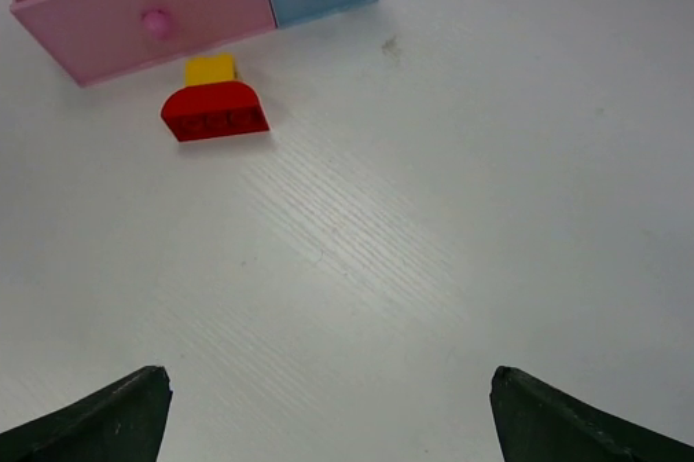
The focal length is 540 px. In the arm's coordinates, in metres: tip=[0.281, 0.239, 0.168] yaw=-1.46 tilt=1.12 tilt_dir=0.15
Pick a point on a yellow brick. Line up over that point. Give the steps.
Yellow brick: at (213, 68)
Going straight down, the gripper lands at: (358, 414)
Error right in the image ≈ -0.085 m
Error up in the image ≈ 0.213 m
Image right, in the arm's axes = (cos(yaw), sin(yaw)) = (cos(-1.46), sin(-1.46)) = (0.111, -0.994)
Image up, in the arm's axes = (-sin(yaw), cos(yaw)) = (0.994, 0.111)
Move = error right × image right + error up × image up = -0.085 × (0.111, -0.994) + 0.213 × (0.994, 0.111) = (0.202, 0.108) m
Target = tip + move = (0.281, 0.239) + (0.202, 0.108) = (0.483, 0.347) m
Distance to move = √(0.202² + 0.108²) = 0.229 m
Lined up already (within 0.02 m)? 0.229 ≥ 0.02, so no
